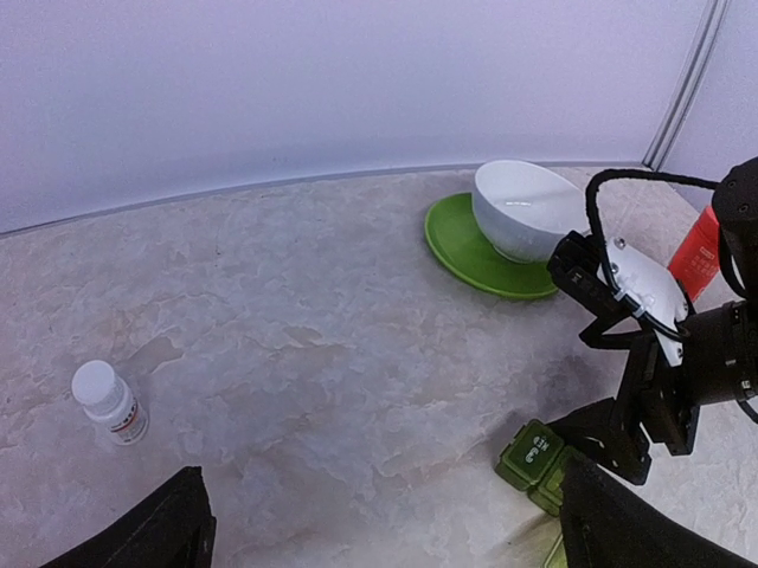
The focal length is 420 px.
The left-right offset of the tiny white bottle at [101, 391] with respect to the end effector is 16 cm to the left.
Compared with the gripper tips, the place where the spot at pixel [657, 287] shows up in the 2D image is higher.
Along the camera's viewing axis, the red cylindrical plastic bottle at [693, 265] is 35 cm out.
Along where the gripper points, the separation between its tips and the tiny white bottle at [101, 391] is 8 cm.
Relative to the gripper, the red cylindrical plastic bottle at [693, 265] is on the right.
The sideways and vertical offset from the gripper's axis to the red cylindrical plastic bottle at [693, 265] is 33 cm to the right and 5 cm down.
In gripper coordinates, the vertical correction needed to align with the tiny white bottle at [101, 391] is 5 cm down.
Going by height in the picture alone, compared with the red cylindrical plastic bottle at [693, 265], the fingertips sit lower.
